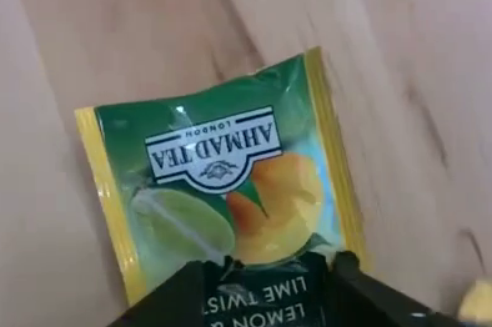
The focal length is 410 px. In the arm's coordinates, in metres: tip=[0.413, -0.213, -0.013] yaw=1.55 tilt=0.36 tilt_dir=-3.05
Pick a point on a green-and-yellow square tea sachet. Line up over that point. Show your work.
Green-and-yellow square tea sachet: at (227, 230)
Where the gripper would land: (273, 283)
Error right in the picture ≈ -0.012 m
Error up in the picture ≈ 0.015 m
Picture right, in the arm's axes = (cos(yaw), sin(yaw)) = (cos(1.55), sin(1.55)) = (0.021, 1.000)
Picture up, in the arm's axes = (-sin(yaw), cos(yaw)) = (-1.000, 0.021)
Move = error right × picture right + error up × picture up = -0.012 × (0.021, 1.000) + 0.015 × (-1.000, 0.021) = (-0.015, -0.012) m
New position = tip + move = (0.413, -0.213) + (-0.015, -0.012) = (0.398, -0.225) m
Length of the move = √((-0.015)² + (-0.012)²) = 0.019 m
Lined up before moving (within 0.02 m)? 0.019 < 0.02, so yes
